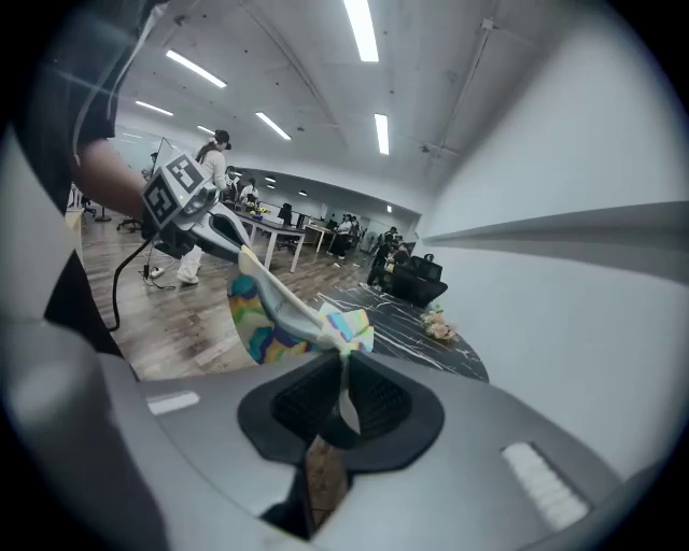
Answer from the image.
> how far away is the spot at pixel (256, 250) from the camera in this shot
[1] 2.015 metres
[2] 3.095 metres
2
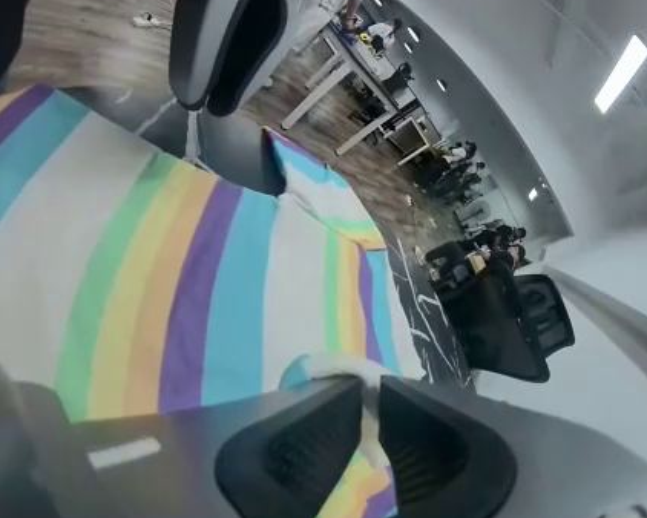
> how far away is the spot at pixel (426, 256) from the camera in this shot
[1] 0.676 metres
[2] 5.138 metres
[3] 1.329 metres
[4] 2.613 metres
4
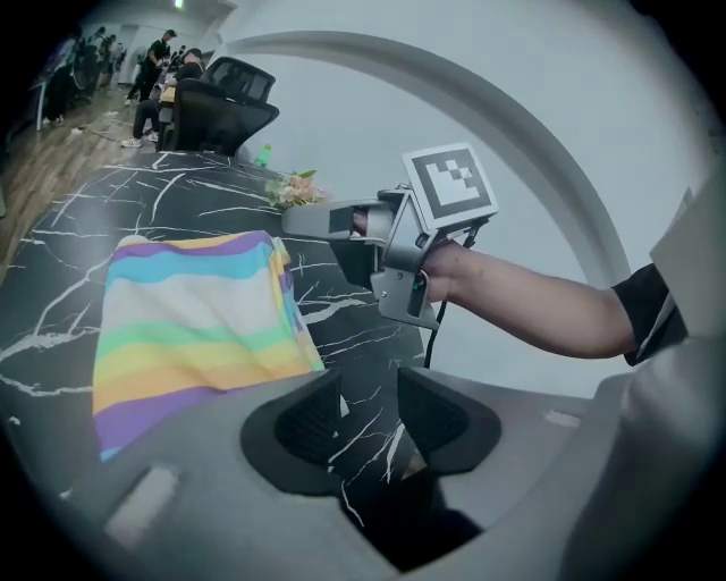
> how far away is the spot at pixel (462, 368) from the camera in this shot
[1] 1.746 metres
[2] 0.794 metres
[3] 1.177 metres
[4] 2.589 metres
2
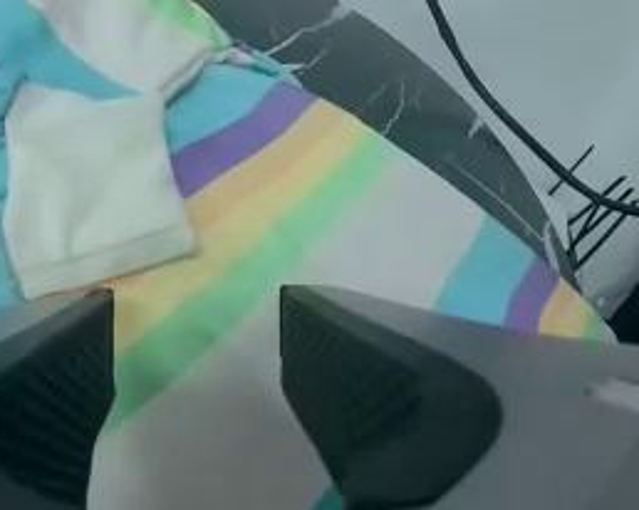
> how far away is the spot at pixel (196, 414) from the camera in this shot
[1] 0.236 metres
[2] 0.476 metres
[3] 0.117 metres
3
